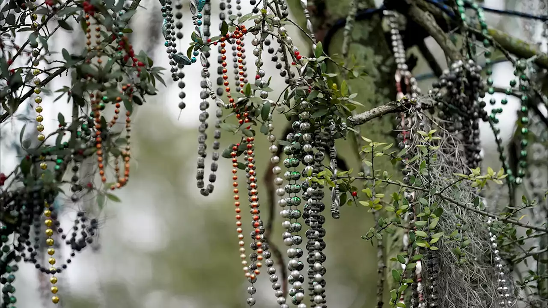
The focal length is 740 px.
Prompt: What's the depth to the tree branch located at (381,111), in mm? Leave out the unit.
Response: 1178

Prompt: Is the spot at pixel (103,82) nearer to the camera than the spot at pixel (488,226), or the other way round?
Response: spot at pixel (103,82)

Prompt: Q: distance between the tree branch located at (381,111) and the bead necklace located at (291,221), in mm? Leave out the unit.
Response: 266

Prompt: I want to know how far the bead necklace located at (291,221) is from the camera. Give it in mm. Leave out the unit.
Response: 1027

Prompt: Compute the depth of the spot at pixel (307,180) in camera coordinates. Give it in mm. Leave out the unit.
Response: 1009

Prompt: Determine whether the spot at pixel (300,190) is positioned at a distance of less than 500 mm from the camera. Reply YES or NO.
Response: NO.

Prompt: Let me check the distance from the spot at pixel (488,226) to the spot at pixel (307,180). Give it in mm. Leave out the unit.
Response: 345

